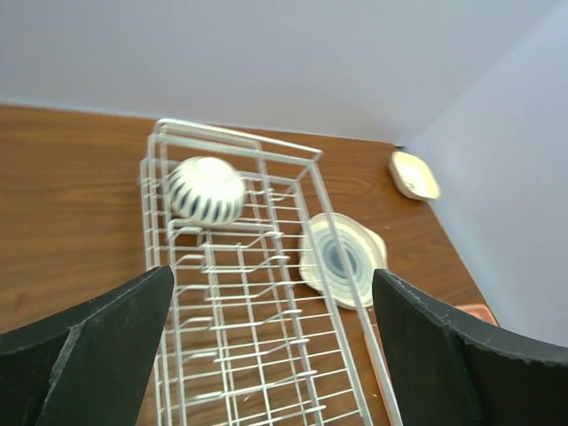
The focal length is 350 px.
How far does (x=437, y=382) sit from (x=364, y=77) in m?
0.721

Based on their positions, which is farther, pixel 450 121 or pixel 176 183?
pixel 450 121

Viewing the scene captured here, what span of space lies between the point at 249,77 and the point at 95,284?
415mm

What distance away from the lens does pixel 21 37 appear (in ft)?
1.405

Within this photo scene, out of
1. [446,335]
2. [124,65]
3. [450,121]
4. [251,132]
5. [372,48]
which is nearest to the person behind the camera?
[446,335]

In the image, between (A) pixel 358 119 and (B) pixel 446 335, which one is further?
(A) pixel 358 119

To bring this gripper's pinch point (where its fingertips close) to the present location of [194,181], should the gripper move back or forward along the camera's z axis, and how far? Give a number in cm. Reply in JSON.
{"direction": "forward", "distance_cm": 29.3}

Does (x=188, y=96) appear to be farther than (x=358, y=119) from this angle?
No

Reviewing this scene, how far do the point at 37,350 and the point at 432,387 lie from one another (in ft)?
0.292

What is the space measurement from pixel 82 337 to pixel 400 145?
3.432 feet

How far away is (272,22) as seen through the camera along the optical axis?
1.736ft

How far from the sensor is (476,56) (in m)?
0.780

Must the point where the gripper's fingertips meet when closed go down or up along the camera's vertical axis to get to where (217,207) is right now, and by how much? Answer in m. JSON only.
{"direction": "up", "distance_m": 0.036}

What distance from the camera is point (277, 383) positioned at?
0.461 m

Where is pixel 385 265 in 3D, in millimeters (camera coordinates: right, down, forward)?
(188, 98, 677)

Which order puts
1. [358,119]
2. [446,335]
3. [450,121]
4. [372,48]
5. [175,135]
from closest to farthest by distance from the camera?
[446,335] < [175,135] < [372,48] < [358,119] < [450,121]

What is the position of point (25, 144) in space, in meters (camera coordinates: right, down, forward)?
(-0.362, -0.098, 0.468)

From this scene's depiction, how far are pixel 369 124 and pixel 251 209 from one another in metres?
0.441

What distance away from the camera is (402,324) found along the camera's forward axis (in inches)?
4.20

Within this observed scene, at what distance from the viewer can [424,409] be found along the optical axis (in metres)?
0.090

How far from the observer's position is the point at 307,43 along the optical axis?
1.932ft

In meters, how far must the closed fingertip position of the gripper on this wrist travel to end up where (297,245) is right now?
0.462

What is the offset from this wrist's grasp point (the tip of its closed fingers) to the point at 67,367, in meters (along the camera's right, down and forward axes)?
(-0.042, 0.010, -0.072)

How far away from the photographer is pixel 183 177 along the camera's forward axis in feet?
1.457

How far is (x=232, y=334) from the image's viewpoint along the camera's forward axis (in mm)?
470

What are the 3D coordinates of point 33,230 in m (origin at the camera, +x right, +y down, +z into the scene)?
(-0.313, 0.018, 0.417)

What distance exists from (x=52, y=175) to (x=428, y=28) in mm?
687
